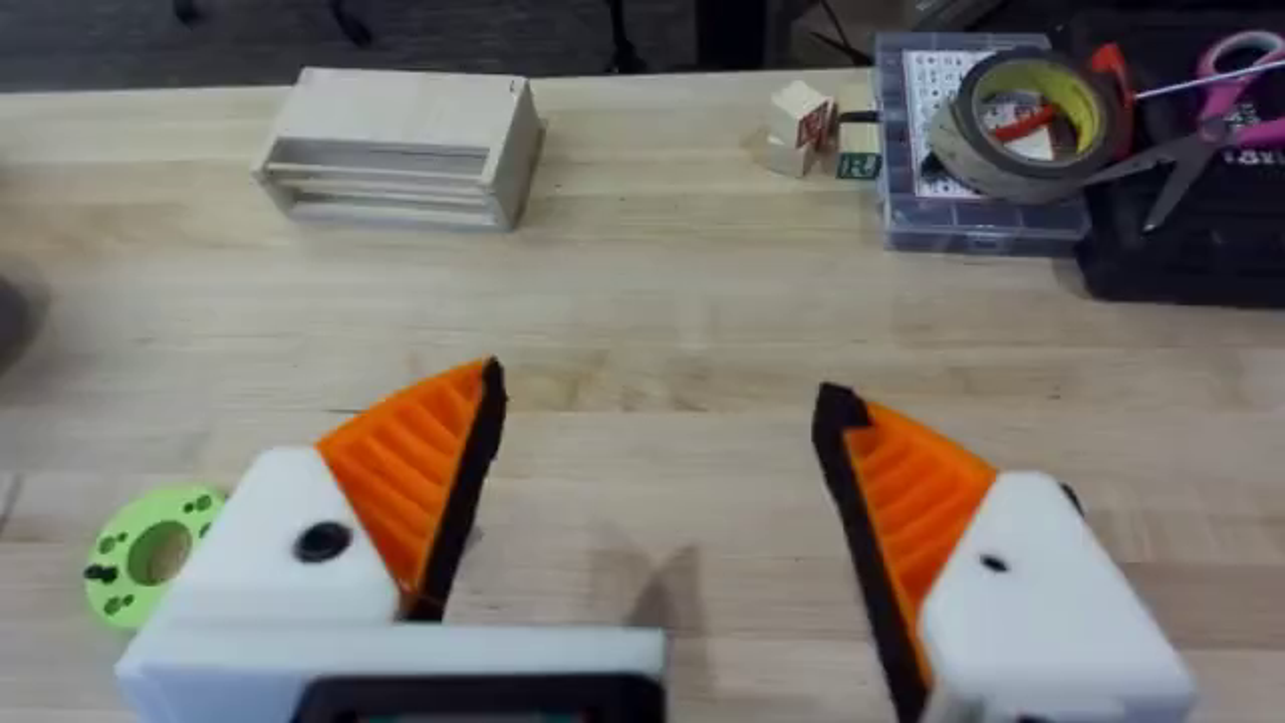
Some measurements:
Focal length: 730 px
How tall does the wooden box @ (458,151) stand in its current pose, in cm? about 5.5 centimetres
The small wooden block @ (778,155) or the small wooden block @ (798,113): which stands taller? the small wooden block @ (798,113)
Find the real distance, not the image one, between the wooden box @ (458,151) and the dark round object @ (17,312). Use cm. about 35.4 centimetres
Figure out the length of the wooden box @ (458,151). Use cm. about 19.7 centimetres
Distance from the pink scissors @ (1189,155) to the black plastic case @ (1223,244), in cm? about 6.2 centimetres
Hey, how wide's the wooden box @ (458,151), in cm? about 11.7 centimetres
